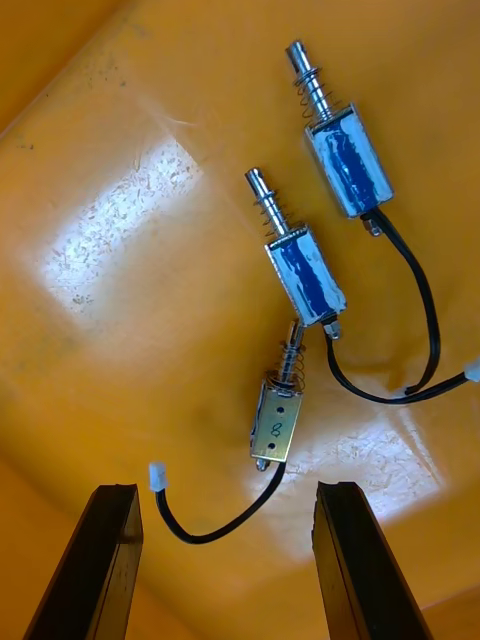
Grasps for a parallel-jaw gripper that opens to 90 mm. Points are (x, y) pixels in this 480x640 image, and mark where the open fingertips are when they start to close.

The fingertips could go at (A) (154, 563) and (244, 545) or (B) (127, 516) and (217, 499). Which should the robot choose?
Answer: B

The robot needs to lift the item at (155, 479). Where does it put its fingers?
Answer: [[140, 513], [200, 497]]

